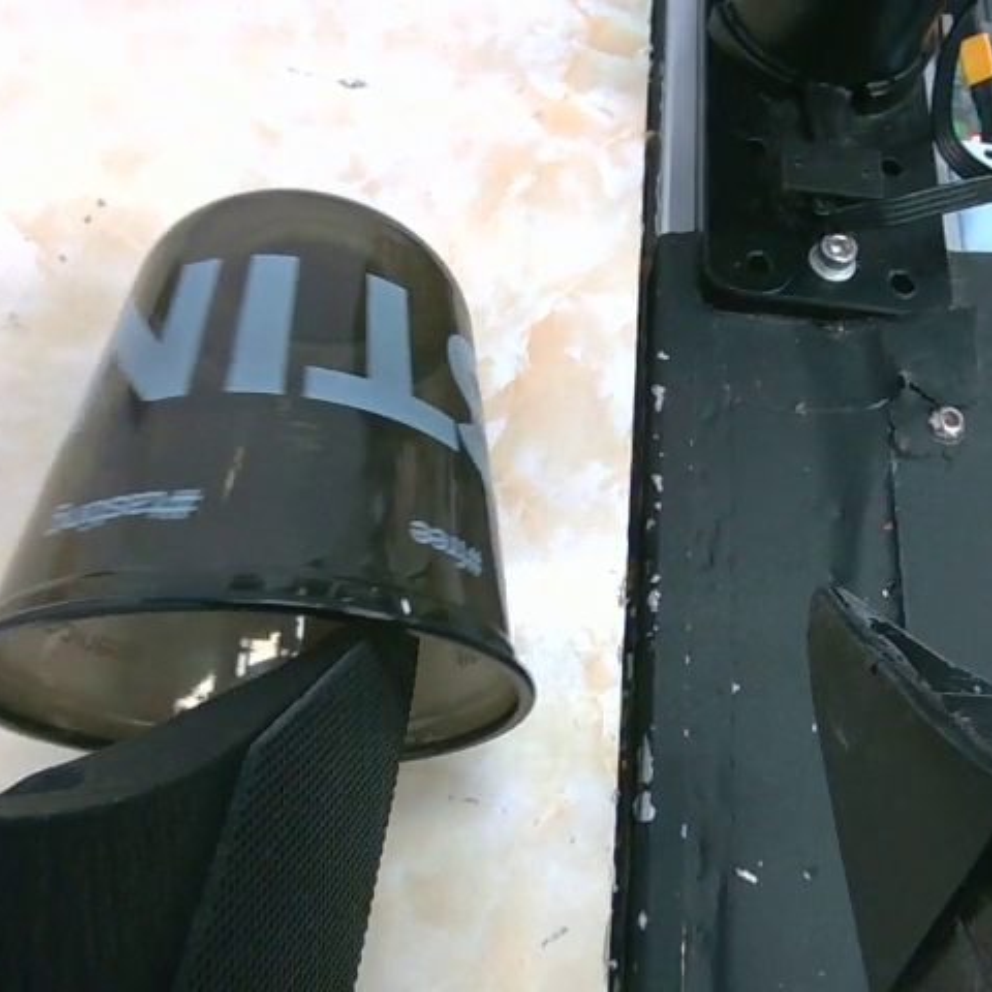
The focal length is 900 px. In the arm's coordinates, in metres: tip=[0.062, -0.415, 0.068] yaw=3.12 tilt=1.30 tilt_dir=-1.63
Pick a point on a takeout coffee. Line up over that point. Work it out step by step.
Takeout coffee: pixel (263, 466)
Going straight down, the gripper lands at: (577, 685)
Offset right in the picture ≈ -0.053 m
Offset up in the picture ≈ 0.011 m
Picture right, in the arm's axes = (cos(yaw), sin(yaw)) = (cos(3.12), sin(3.12)) = (-1.000, 0.022)
Picture up, in the arm's axes = (-sin(yaw), cos(yaw)) = (-0.022, -1.000)
Move = offset right × picture right + offset up × picture up = -0.053 × (-1.000, 0.022) + 0.011 × (-0.022, -1.000) = (0.053, -0.012) m
Target = tip + move = (0.062, -0.415) + (0.053, -0.012) = (0.115, -0.427) m
Distance to move = √(0.053² + (-0.012)²) = 0.054 m
Lined up before moving (within 0.02 m)? 0.054 ≥ 0.02, so no
